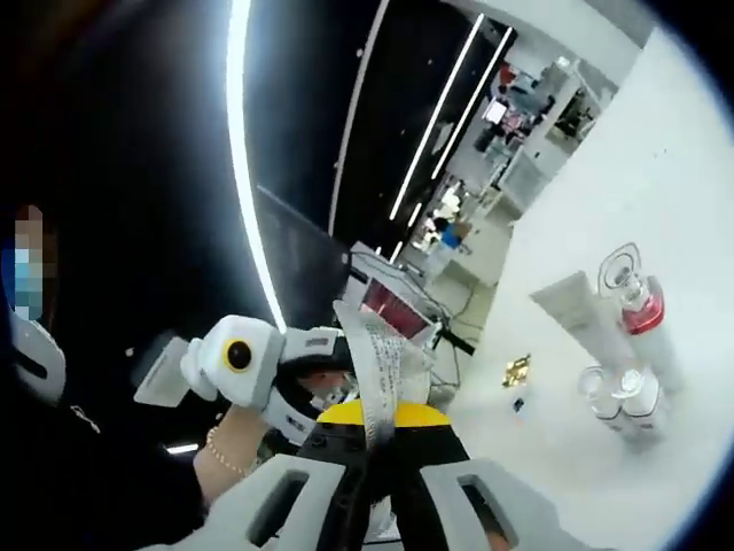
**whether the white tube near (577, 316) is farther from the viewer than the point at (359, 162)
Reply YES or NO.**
NO.

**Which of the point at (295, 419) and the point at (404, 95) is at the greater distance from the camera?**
point at (404, 95)

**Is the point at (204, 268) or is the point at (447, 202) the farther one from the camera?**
point at (447, 202)

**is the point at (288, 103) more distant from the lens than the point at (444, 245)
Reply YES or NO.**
NO.

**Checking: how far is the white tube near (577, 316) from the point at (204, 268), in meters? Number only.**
2.83

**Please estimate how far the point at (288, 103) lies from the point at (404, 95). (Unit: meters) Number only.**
2.21

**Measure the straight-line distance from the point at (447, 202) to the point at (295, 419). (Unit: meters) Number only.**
5.66

